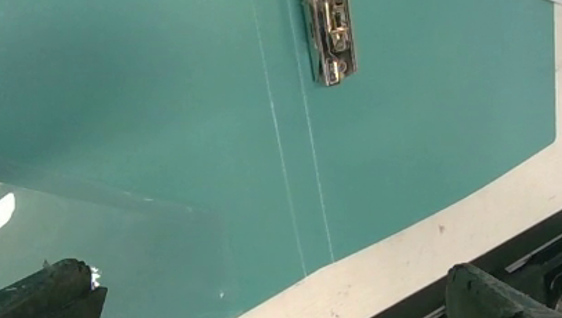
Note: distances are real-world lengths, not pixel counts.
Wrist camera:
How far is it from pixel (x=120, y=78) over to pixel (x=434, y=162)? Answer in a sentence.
That's roughly 21.4 cm.
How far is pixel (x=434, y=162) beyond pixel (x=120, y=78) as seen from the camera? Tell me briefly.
12.7 cm, approximately.
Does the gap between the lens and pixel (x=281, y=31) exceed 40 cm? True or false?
False
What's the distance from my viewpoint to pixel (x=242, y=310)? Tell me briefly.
31.5 cm or so.
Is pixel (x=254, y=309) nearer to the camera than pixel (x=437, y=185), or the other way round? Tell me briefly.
pixel (x=254, y=309)
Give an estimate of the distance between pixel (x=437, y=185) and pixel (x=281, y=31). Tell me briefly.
Just about 15.9 cm.
